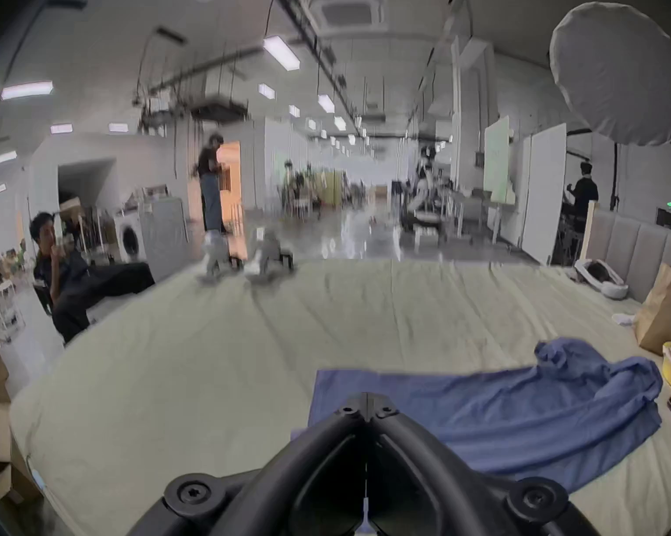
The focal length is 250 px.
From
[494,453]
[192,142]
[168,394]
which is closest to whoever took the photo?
[494,453]

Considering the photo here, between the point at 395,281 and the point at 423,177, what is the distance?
3749mm

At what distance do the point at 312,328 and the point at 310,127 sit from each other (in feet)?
25.250

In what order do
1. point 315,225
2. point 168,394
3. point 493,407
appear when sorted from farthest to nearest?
point 315,225 > point 168,394 > point 493,407

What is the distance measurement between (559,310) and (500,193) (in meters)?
3.619

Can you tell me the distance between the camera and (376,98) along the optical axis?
20.682ft

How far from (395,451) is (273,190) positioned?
7.386m

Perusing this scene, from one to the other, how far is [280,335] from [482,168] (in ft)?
20.294

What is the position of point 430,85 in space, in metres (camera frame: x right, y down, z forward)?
(2.430, -5.216, 5.428)

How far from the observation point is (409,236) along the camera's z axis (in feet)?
13.167

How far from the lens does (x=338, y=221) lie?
5.361 metres

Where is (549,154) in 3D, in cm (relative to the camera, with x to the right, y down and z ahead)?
(249.6, -146.6, 204.5)

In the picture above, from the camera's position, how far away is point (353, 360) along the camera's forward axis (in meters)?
0.430

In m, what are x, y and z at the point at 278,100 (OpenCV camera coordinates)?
(-1.846, -5.002, 6.336)

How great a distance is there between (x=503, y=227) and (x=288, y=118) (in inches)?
258.53

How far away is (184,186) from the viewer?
6259 mm

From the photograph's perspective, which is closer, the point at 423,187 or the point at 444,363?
the point at 444,363

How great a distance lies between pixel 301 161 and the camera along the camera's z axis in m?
6.963

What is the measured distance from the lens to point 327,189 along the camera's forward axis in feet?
22.403

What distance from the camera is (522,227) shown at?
9.635 feet

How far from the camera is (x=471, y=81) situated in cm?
434.3

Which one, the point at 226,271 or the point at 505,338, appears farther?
the point at 226,271

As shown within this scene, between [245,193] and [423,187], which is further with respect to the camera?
[245,193]
